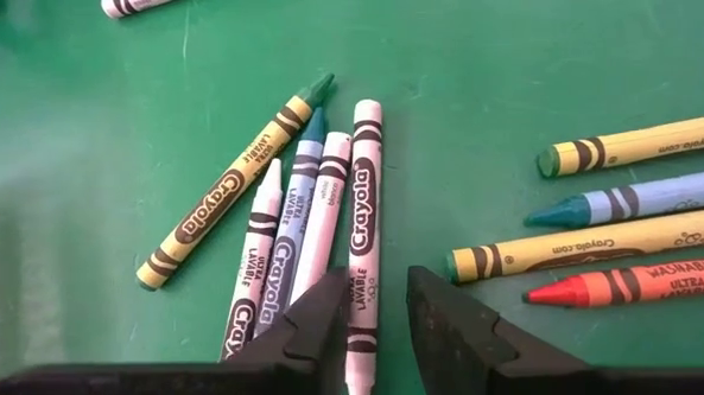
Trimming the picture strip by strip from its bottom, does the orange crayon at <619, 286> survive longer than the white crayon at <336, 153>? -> no
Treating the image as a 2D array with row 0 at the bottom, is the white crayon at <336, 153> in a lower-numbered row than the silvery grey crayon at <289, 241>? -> no
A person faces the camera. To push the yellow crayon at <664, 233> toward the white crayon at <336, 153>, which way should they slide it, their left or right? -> right
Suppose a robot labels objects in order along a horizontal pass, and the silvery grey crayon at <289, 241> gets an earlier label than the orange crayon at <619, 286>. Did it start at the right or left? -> left
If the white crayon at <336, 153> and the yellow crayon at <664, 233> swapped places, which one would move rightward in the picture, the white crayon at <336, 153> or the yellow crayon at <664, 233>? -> the white crayon
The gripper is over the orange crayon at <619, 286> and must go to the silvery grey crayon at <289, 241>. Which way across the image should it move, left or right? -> left
